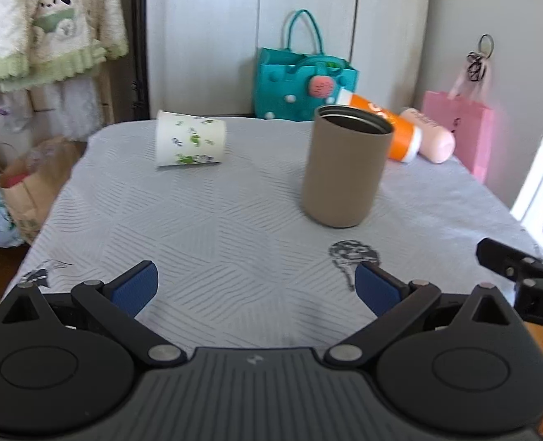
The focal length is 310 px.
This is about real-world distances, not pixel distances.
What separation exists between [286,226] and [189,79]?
0.786 meters

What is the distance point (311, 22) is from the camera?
2.749 ft

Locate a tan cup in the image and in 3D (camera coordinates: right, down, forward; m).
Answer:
[346,166], at (0.064, -0.045, 0.254)

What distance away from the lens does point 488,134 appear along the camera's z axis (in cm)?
74.6

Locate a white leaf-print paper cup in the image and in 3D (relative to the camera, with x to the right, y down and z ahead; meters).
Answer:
[191, 138], at (-0.089, -0.091, 0.327)

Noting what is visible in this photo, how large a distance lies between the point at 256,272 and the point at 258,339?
0.062 metres

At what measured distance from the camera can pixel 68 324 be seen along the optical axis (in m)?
0.081

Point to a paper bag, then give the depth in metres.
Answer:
(30, 185), 0.695 metres

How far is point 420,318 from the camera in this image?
0.256ft

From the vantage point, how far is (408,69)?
105.5cm

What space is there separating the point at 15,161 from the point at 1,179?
0.096 meters

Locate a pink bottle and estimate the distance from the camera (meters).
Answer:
(429, 135), 0.428 meters

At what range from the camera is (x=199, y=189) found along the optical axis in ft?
1.074

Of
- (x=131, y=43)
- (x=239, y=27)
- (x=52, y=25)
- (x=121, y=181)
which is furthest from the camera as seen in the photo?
(x=131, y=43)

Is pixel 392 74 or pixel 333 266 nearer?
pixel 333 266

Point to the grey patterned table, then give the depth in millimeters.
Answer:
(208, 226), 281 millimeters

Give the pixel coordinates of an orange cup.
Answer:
[398, 132]

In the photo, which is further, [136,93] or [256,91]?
[136,93]

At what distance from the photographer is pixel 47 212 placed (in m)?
0.773

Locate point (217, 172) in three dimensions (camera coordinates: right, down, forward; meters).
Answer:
(-0.064, -0.057, 0.357)

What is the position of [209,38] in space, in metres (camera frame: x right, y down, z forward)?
(-0.186, -0.555, 0.812)

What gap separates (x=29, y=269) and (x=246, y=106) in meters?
0.907

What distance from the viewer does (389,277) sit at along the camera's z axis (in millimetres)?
118
